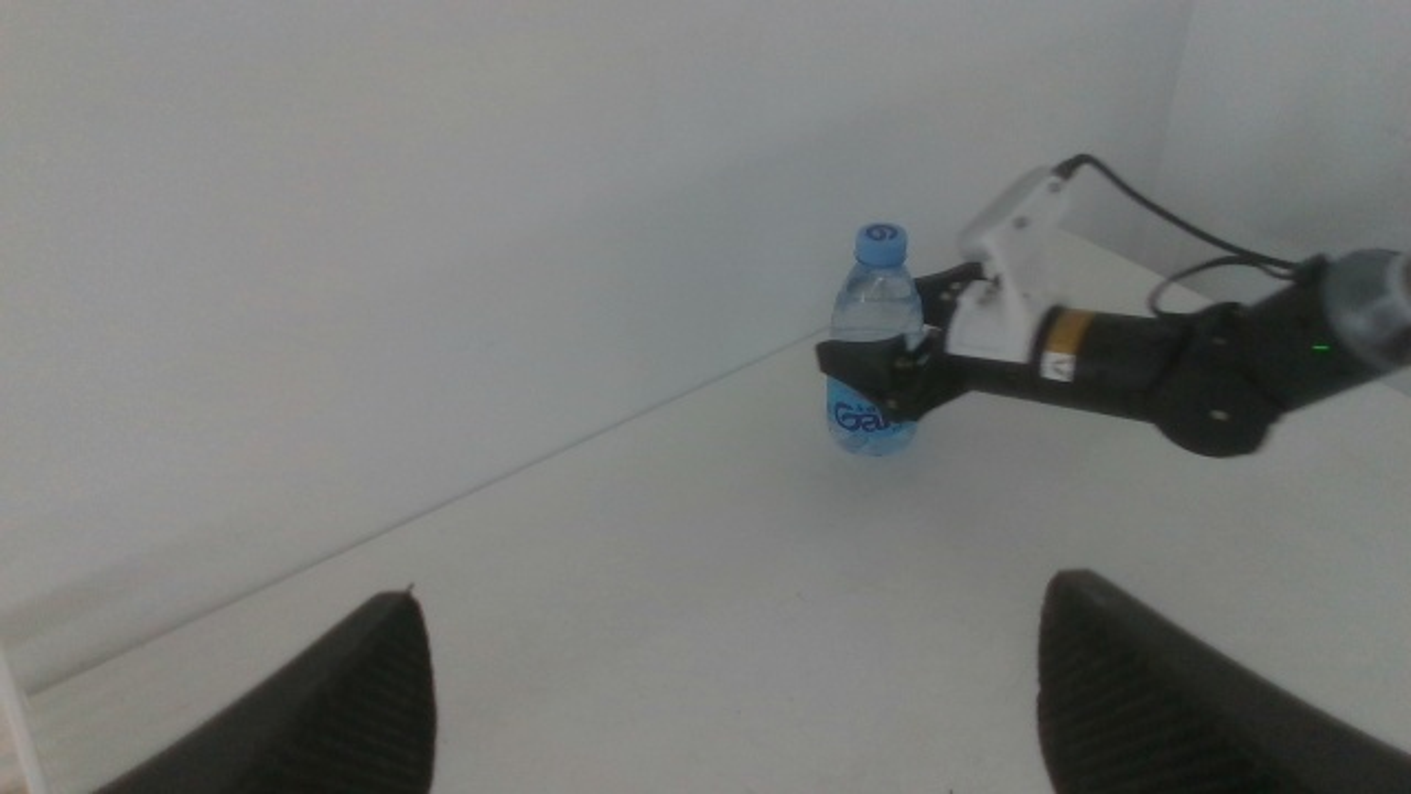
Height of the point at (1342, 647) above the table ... 0.00 m
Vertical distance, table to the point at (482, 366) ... 0.10 m
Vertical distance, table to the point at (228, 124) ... 0.30 m
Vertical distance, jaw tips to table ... 0.39 m
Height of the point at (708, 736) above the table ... 0.00 m
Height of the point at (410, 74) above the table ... 0.30 m
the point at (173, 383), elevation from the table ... 0.17 m
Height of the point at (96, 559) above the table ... 0.08 m
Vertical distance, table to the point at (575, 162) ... 0.21 m
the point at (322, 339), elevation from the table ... 0.16 m
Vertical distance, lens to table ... 0.48 m
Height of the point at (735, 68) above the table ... 0.24 m
